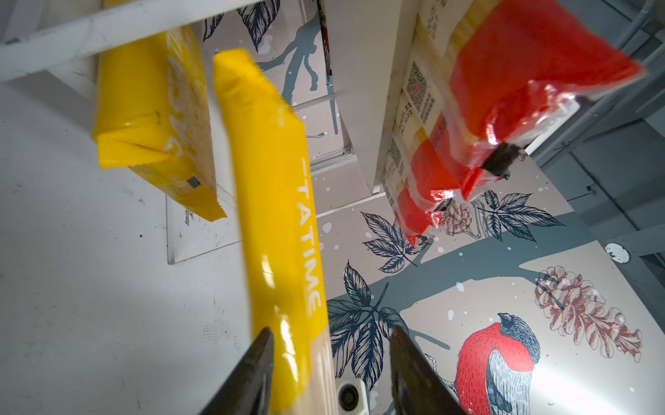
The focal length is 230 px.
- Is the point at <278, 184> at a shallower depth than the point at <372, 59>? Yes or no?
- yes
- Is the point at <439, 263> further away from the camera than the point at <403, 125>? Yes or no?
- yes
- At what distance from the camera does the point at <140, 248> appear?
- 31.0 cm
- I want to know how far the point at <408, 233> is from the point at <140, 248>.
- 34.7 cm
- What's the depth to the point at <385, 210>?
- 76.0 cm
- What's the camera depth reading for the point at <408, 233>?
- 27.8 cm
